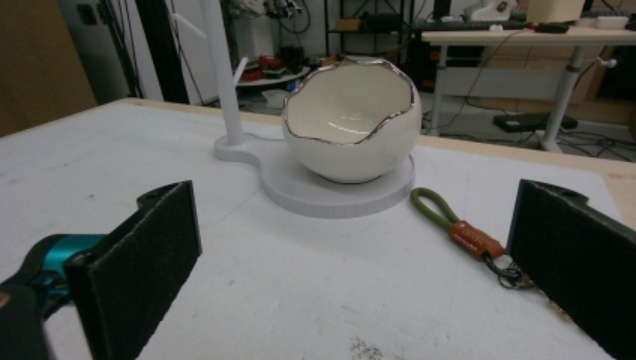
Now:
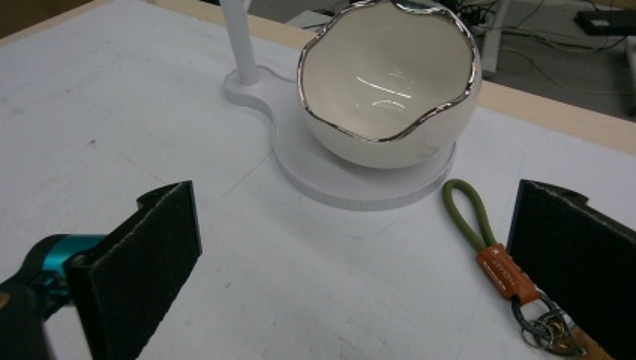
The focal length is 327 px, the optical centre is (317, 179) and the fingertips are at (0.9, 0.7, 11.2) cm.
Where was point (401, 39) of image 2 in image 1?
[356, 89]
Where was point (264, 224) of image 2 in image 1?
[261, 235]
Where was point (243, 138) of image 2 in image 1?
[234, 181]
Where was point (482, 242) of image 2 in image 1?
[449, 223]
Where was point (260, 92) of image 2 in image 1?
[247, 148]
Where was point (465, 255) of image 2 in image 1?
[440, 237]
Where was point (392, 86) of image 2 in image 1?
[355, 128]
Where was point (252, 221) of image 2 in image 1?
[249, 234]
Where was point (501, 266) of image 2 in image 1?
[469, 233]
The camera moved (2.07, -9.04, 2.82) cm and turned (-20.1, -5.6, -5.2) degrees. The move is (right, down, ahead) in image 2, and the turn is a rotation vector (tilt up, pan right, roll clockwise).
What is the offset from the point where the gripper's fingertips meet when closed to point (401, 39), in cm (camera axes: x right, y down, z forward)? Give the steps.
In image 1: (356, 89)
Lens distortion: small
Without the rotation = (356, 89) rotated by (20.1, 5.6, 5.2) degrees = (415, -51)
Parallax in y = -51 - 39 = -90 px
Pixels from centre = -51 - 179 = -230 px
Depth = (focal length · move down - pixels from centre · move ahead) / parallax = (327 · (-9.04) - (-230) · 2.82) / (-90) = (-2956.08 - (-648.6)) / (-90) = -2307.48 / (-90) = 25.6 cm
Right of the camera = (x - centre x) · depth / focal length = (401 - 317) · 25.6 / 327 = 6.6 cm
Down from the camera = (y - centre y) · depth / focal length = (39 - 179) · 25.6 / 327 = -11.0 cm
Offset = (right, down, depth) - fingertips = (6.6, -11.0, 25.6) - (0.9, 0.7, 11.2) = (5.7, -11.7, 14.4) cm
Between the fingers? no
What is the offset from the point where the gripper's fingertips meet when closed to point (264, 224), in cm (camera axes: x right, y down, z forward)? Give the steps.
In image 1: (261, 235)
Lens distortion: small
Without the rotation = (261, 235) rotated by (20.1, 5.6, 5.2) degrees = (294, 115)
Parallax in y = 115 - 224 = -109 px
Pixels from centre = 115 - 179 = -64 px
Depth = (focal length · move down - pixels from centre · move ahead) / parallax = (327 · (-9.04) - (-64) · 2.82) / (-109) = (-2956.08 - (-180.48)) / (-109) = -2775.6 / (-109) = 25.5 cm
Right of the camera = (x - centre x) · depth / focal length = (264 - 317) · 25.5 / 327 = -4.1 cm
Down from the camera = (y - centre y) · depth / focal length = (224 - 179) · 25.5 / 327 = 3.5 cm
Offset = (right, down, depth) - fingertips = (-4.1, 3.5, 25.5) - (0.9, 0.7, 11.2) = (-5.0, 2.8, 14.3) cm
Between the fingers? no
